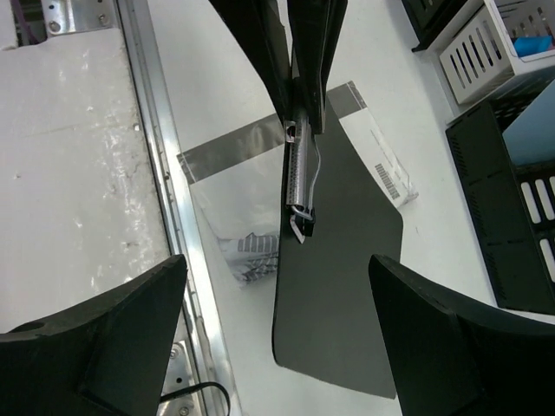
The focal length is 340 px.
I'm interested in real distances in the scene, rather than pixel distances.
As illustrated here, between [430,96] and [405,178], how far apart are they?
0.137 meters

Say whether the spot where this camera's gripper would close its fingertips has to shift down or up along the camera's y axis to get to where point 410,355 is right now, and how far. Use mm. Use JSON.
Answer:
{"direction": "down", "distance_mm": 21}

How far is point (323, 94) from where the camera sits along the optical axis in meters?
0.183

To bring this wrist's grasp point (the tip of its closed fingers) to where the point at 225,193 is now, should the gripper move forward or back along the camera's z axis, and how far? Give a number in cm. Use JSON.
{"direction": "forward", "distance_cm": 26.9}

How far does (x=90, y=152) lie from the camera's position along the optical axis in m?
0.413

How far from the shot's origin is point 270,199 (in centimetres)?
42.1

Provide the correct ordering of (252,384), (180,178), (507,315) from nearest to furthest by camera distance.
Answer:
(507,315) < (252,384) < (180,178)

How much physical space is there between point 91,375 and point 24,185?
0.424m

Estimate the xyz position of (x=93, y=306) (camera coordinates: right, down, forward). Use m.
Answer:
(-0.050, 0.026, 0.090)

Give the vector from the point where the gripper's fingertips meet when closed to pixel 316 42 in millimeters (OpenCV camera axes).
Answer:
(18, -100, 5)

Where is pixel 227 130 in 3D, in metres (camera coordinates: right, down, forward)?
(-0.070, -0.103, 0.441)

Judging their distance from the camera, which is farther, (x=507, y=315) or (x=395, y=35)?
(x=395, y=35)

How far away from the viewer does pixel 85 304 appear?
3.64 inches

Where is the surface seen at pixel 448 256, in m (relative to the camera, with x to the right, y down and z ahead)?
(0.218, 0.060, 0.443)

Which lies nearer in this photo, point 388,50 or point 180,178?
point 180,178

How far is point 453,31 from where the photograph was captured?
433 millimetres

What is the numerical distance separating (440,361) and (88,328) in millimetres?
83

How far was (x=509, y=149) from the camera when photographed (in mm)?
419

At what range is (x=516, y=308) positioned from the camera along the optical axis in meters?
0.407

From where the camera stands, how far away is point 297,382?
39.8cm

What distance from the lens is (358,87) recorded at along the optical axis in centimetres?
47.2

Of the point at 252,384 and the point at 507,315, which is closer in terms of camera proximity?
the point at 507,315

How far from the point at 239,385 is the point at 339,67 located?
0.431 metres

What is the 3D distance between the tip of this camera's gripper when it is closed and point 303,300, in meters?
0.027

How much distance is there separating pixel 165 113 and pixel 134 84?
56mm

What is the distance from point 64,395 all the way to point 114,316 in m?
0.021

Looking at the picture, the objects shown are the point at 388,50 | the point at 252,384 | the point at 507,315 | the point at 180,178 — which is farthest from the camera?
the point at 388,50
